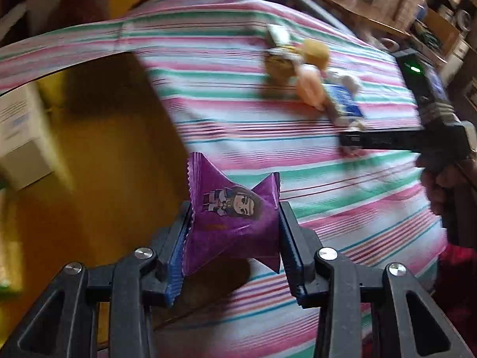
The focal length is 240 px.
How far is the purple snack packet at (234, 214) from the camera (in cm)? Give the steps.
Physical span ≈ 3.9 cm
Edges: (192, 214), (278, 214)
Span in the image = 278 - 192 = 86 px
Depth = focal length * physical span / span in the image = 240 * 3.9 / 86 = 10.9 cm
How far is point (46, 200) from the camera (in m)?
0.178
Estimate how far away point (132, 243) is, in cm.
17.9
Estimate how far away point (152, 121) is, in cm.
26.4
